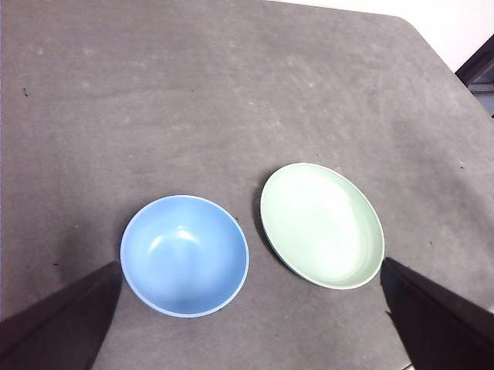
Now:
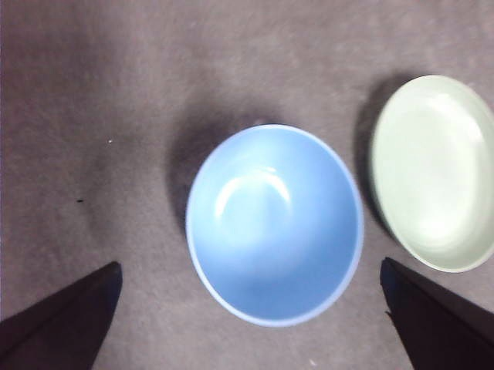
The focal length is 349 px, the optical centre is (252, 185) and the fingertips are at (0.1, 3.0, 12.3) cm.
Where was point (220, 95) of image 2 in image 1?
[151, 192]
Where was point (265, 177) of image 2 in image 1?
[180, 234]
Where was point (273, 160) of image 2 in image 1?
[184, 222]
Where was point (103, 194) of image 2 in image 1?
[70, 259]
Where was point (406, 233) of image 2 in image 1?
[307, 270]
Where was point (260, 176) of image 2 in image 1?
[176, 234]
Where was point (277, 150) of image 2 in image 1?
[187, 214]
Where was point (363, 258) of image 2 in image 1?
[274, 290]
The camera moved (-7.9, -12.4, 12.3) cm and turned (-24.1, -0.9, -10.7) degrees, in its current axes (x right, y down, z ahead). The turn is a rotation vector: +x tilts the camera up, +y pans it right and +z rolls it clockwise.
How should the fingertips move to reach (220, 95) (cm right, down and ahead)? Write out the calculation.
In image 1: (151, 192)
Lens distortion: small
Without the rotation = (151, 192) rotated by (24.1, 0.9, 10.7) degrees = (163, 17)
Shift in y = 17 - 95 = -78 px
Pixels from centre = 17 - 185 = -168 px
Depth = (focal length · move down - pixels from centre · move ahead) / shift = (349 · (-12.4) - (-168) · 12.3) / (-78) = (-4327.6 - (-2066.4)) / (-78) = -2261.2 / (-78) = 29.0 cm
Right of the camera = (x - centre x) · depth / focal length = (220 - 252) · 29.0 / 349 = -2.7 cm
Down from the camera = (y - centre y) · depth / focal length = (95 - 185) · 29.0 / 349 = -7.5 cm
From the fingertips = (right, down, depth) - fingertips = (-2.7, -7.5, 29.0) - (0.1, 3.0, 12.3) = (-2.8, -10.5, 16.7) cm
Is that point where the fingertips would close? no
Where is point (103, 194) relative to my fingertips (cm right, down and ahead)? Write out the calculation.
In image 1: (70, 259)
Lens distortion: small
Without the rotation = (70, 259) rotated by (24.1, 0.9, 10.7) degrees = (77, 75)
Shift in y = 75 - 194 = -119 px
Pixels from centre = 75 - 185 = -110 px
Depth = (focal length · move down - pixels from centre · move ahead) / shift = (349 · (-12.4) - (-110) · 12.3) / (-119) = (-4327.6 - (-1353)) / (-119) = -2974.6 / (-119) = 25.0 cm
Right of the camera = (x - centre x) · depth / focal length = (103 - 252) · 25.0 / 349 = -10.7 cm
Down from the camera = (y - centre y) · depth / focal length = (194 - 185) · 25.0 / 349 = 0.6 cm
From the fingertips = (right, down, depth) - fingertips = (-10.7, 0.6, 25.0) - (0.1, 3.0, 12.3) = (-10.8, -2.4, 12.7) cm
Is that point where the fingertips would close? no
